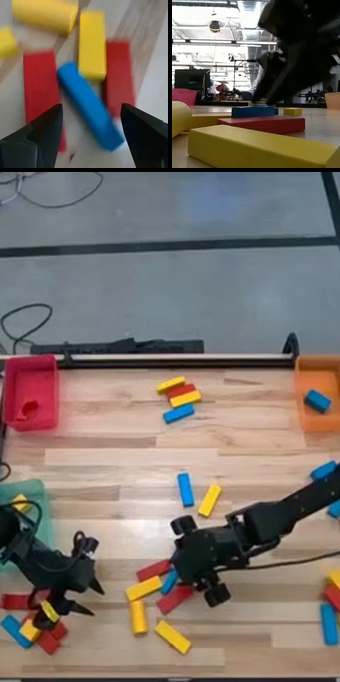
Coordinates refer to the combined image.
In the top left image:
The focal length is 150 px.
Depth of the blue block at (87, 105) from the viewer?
11.9 cm
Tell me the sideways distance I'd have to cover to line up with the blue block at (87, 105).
0.3 cm to the left
